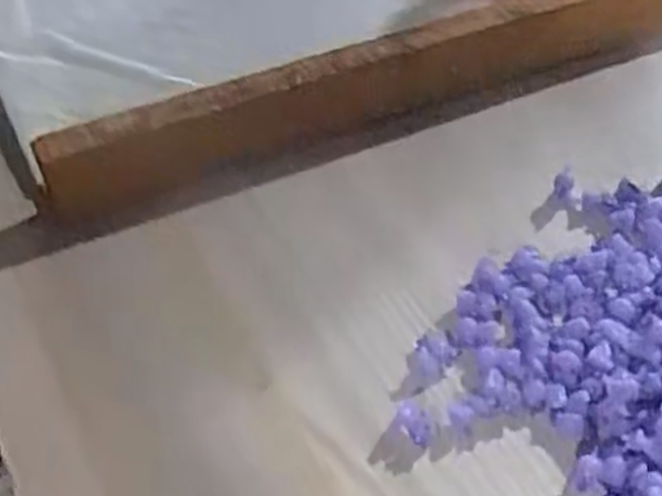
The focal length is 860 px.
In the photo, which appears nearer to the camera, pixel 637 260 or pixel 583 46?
pixel 637 260

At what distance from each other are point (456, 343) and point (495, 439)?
0.049 metres

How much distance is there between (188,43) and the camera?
0.508 metres

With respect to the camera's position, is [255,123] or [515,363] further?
[255,123]

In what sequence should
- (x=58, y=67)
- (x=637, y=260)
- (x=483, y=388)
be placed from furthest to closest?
(x=58, y=67), (x=637, y=260), (x=483, y=388)

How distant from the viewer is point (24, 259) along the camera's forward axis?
0.414 metres

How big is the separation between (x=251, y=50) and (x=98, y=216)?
15.9 centimetres

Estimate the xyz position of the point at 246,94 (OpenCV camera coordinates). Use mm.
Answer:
(-40, -75, 430)

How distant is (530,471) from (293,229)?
0.167 metres

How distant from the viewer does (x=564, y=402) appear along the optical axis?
0.353m

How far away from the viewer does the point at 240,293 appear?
40.2cm

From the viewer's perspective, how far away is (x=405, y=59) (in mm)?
457

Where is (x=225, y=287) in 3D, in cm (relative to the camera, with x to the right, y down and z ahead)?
(-4.8, 1.9, 40.4)

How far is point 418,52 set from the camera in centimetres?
45.7

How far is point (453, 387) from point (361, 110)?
16.5 centimetres

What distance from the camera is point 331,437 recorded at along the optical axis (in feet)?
1.161

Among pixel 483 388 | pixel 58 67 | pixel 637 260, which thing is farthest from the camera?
pixel 58 67

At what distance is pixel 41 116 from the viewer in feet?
1.512

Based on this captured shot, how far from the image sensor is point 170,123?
0.422 metres

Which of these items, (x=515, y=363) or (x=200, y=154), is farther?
(x=200, y=154)

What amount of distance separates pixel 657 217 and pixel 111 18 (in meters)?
0.326

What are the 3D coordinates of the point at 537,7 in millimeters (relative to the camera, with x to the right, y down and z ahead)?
(117, -137, 482)

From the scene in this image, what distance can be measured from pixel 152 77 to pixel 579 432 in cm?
29.7
